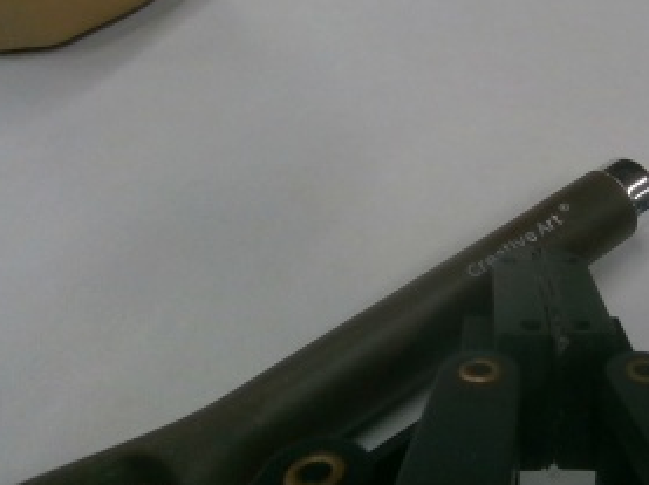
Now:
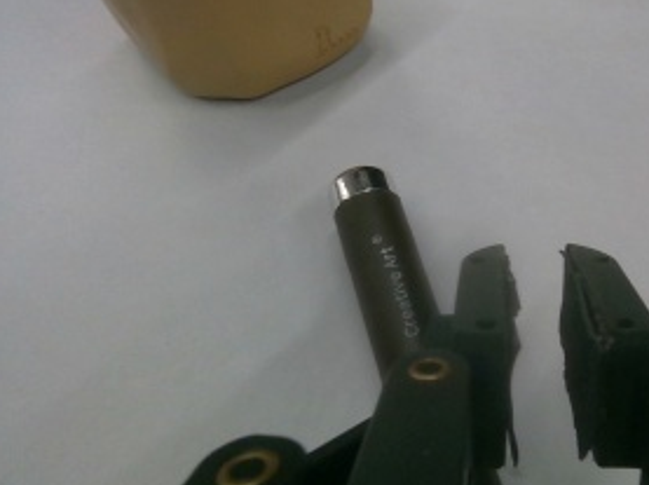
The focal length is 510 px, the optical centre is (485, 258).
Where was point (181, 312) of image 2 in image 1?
out of view
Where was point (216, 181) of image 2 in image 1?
[13, 131]
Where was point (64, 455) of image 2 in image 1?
out of view
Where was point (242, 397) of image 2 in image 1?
[42, 335]
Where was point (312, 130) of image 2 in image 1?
[127, 68]
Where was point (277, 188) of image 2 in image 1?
[86, 128]
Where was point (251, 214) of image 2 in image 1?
[55, 156]
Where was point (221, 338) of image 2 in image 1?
[17, 282]
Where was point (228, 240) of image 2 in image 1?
[27, 185]
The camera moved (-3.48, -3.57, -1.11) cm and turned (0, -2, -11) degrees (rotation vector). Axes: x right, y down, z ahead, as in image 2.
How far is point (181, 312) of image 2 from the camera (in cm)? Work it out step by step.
Same point in image 1: out of view, so can't triangulate
Estimated depth ≈ 13.4 cm
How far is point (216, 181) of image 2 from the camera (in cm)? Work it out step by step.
Same point in image 1: (13, 131)
Lens distortion: small
Corrected for the turn = (13, 131) rotated by (0, 2, 11) degrees = (76, 51)
Disparity in x = 76 - 216 = -140 px
Pixels from centre = 76 - 485 = -409 px
Depth = (focal length * move right - pixels from centre * move ahead) / disparity = (510 * (-3.48) - (-409) * (-1.11)) / (-140) = (-1774.8 - 453.99) / (-140) = -2228.79 / (-140) = 15.9 cm
